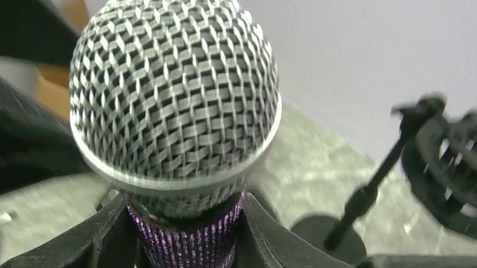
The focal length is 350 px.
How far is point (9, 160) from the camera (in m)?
0.143
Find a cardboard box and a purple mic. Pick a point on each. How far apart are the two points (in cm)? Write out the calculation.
Cardboard box: pixel (53, 85), depth ≈ 46.6 cm
Purple mic: pixel (177, 101), depth ≈ 7.4 cm
Difference in the image plane ≈ 20.8 cm
Depth difference = 46.6 − 7.4 = 39.2 cm
Total distance = √(difference in the image plane² + depth difference²) = √(20.8² + 39.2²) = 44.4 cm
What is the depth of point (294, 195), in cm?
54.5
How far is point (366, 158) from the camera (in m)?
0.605
